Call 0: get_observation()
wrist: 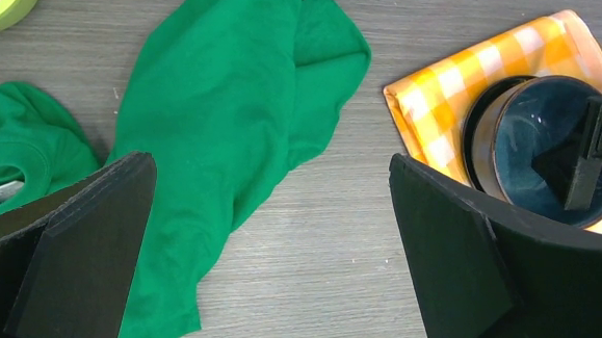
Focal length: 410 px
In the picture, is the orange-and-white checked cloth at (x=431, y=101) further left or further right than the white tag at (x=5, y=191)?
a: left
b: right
b
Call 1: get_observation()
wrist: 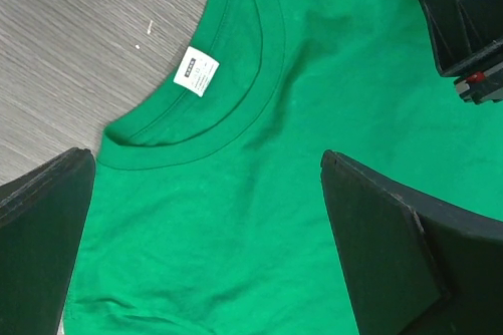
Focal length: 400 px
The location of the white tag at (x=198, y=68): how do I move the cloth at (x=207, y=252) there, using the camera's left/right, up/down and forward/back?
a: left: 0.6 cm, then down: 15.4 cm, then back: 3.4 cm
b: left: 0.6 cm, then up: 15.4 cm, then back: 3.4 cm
b
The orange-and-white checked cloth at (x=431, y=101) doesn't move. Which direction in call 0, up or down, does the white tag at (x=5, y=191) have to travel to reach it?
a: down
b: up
b
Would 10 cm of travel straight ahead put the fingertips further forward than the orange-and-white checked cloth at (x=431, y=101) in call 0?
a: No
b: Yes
a
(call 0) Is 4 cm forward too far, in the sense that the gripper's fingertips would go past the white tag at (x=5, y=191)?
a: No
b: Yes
a
